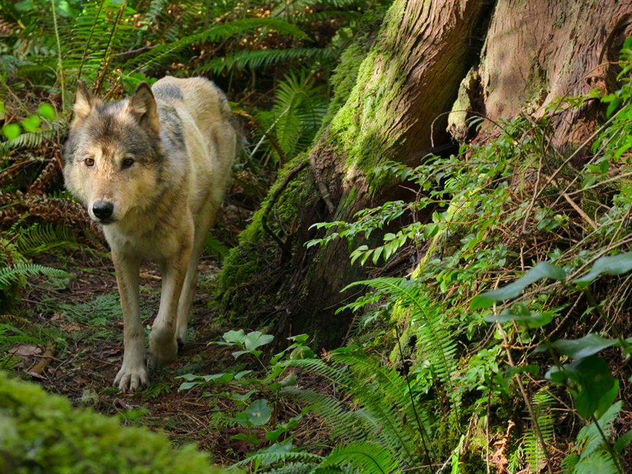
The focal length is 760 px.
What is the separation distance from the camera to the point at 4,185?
9475mm

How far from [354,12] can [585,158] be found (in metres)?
8.34

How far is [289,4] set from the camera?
1236 cm

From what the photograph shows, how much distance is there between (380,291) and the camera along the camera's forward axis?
6003mm

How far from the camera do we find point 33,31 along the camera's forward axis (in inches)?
457

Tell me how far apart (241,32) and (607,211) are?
8449mm

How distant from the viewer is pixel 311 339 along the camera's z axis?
22.0 feet

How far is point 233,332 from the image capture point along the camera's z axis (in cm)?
529

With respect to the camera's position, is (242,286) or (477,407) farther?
(242,286)

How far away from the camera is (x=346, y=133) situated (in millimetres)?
7107

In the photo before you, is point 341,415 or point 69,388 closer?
point 341,415

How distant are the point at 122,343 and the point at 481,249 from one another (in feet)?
14.9

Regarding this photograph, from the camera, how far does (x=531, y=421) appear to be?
13.5 feet

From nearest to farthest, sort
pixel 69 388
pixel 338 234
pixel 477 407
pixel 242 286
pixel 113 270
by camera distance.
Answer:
pixel 477 407, pixel 338 234, pixel 69 388, pixel 242 286, pixel 113 270

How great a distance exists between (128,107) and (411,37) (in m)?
2.71

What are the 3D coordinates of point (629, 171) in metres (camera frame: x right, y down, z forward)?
(1.63, -0.34, 4.05)

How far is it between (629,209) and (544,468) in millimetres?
1359

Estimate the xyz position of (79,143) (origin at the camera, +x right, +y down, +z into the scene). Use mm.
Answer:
(-2210, -870, 7025)

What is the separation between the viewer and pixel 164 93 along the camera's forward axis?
8732mm

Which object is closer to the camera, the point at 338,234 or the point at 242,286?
the point at 338,234

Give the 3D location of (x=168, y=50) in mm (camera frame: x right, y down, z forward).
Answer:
(-2109, -2663, 10788)

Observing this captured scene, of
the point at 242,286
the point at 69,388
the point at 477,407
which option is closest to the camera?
the point at 477,407

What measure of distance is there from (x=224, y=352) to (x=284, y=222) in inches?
59.1
